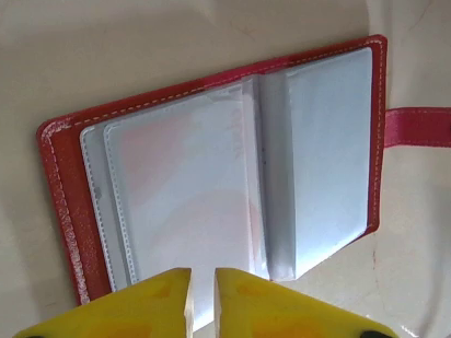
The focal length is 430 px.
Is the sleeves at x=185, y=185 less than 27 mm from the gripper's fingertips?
No

